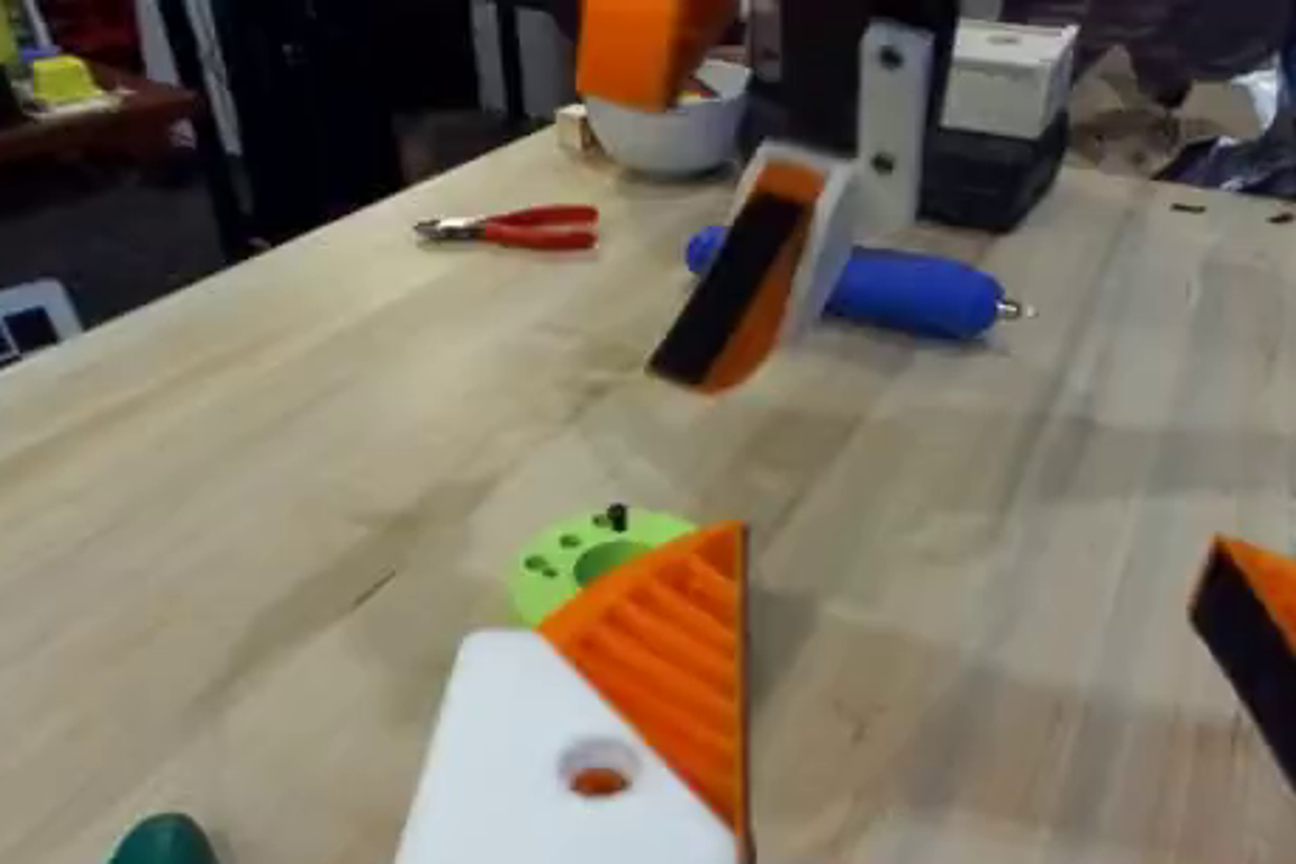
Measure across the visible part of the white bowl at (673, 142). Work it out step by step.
True span ≈ 11.7 cm
Opposite edges: (605, 146), (743, 104)
Apparent span = √((743 − 605)² + (146 − 104)²) = 144 px
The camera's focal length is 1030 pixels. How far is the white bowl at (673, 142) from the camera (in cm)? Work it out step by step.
Distance from the camera = focal length × true span ÷ apparent span = 1030 × 11.7 ÷ 144 = 83.7 cm
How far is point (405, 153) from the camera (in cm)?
242.1
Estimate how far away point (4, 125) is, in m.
1.30
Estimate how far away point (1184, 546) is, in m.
0.47
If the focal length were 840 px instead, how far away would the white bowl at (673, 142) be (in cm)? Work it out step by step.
Distance from the camera = focal length × true span ÷ apparent span = 840 × 11.7 ÷ 144 = 68.2 cm
